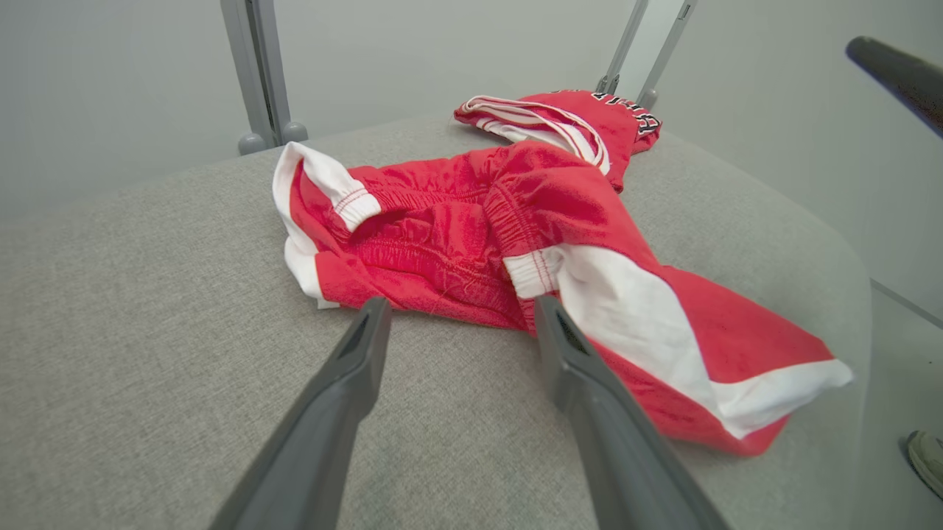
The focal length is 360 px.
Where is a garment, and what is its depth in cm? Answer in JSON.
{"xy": [476, 230], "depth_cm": 20.3}
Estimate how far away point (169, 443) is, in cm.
13.5
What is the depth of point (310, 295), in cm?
18.4
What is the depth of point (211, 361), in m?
0.16
